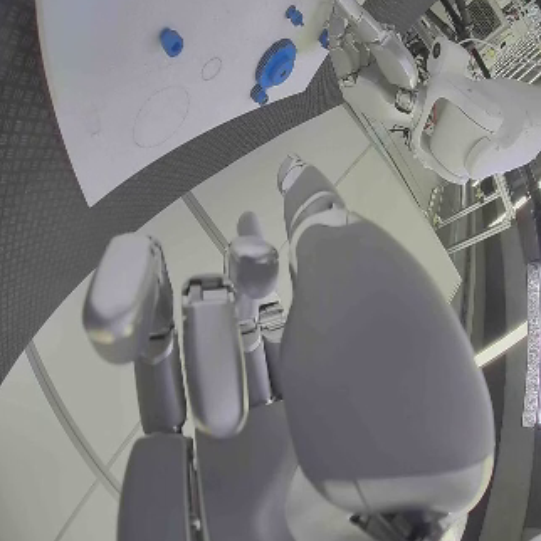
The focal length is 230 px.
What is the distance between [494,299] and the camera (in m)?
1.68

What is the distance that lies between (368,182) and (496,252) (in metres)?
2.22

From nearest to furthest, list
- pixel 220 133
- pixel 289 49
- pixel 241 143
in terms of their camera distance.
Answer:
pixel 289 49
pixel 220 133
pixel 241 143

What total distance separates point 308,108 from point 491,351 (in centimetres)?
180.9

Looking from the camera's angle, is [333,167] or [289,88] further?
[333,167]

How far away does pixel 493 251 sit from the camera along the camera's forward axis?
1.83 m

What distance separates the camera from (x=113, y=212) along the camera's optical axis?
259 mm

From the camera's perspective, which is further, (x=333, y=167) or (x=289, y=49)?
(x=333, y=167)

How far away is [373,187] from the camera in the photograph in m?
1.10

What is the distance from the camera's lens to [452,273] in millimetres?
1024

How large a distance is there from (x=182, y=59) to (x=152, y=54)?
0.03 meters

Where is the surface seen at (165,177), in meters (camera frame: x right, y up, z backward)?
(-0.156, 0.106, -0.307)

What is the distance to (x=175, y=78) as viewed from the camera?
0.17 metres

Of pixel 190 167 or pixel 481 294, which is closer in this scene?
pixel 190 167

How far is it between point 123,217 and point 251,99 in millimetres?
230

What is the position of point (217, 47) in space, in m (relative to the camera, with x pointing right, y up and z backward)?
(-0.058, 0.169, -0.177)

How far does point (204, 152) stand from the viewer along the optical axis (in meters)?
0.34

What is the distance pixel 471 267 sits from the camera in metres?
1.81

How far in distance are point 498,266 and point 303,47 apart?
2941 mm

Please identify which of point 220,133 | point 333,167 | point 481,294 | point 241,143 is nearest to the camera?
point 220,133

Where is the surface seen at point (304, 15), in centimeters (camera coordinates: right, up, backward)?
(3.0, 24.9, -20.7)

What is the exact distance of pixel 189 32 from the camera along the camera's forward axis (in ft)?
0.46

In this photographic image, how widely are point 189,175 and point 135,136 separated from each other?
0.17m
